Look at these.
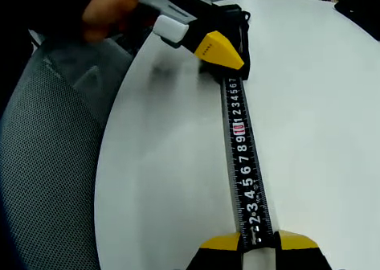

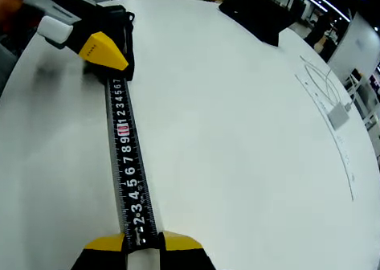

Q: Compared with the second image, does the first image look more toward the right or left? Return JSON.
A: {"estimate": "left"}
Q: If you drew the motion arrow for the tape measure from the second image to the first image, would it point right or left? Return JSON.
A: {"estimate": "right"}
